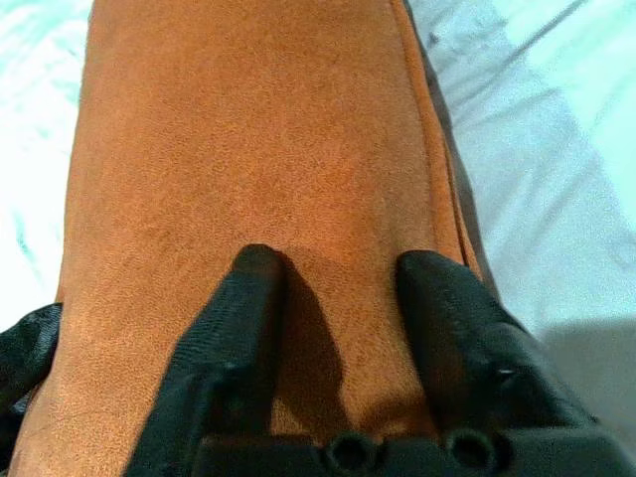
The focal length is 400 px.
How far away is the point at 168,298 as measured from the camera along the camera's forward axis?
0.11 m

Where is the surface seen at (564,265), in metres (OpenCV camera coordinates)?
(0.082, 0.010, 0.134)

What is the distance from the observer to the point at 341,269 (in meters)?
0.10

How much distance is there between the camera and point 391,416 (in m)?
0.09

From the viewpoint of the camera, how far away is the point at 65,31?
564mm

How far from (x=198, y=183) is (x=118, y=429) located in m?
0.07

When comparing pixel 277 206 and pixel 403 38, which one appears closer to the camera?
pixel 277 206

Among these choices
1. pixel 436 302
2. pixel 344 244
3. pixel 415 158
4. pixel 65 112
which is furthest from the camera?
pixel 65 112

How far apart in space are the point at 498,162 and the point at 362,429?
104mm

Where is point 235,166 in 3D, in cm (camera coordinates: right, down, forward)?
(-2.5, -2.1, 12.2)

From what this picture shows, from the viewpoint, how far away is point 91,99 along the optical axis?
0.18 m

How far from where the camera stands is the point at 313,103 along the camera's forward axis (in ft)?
0.40

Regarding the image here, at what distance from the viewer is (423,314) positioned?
0.08 metres

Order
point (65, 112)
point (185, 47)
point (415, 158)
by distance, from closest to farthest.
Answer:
point (415, 158)
point (185, 47)
point (65, 112)

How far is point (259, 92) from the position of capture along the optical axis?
0.419 feet

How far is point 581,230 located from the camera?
133 mm

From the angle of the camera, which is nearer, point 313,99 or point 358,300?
point 358,300

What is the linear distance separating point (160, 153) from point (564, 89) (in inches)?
5.60

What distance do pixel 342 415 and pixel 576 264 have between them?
96mm

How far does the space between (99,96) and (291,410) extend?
0.506ft

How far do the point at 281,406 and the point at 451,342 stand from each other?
0.04 meters

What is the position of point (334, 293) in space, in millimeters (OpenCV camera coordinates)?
(4, 14, 98)

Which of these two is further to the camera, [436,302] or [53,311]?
[53,311]
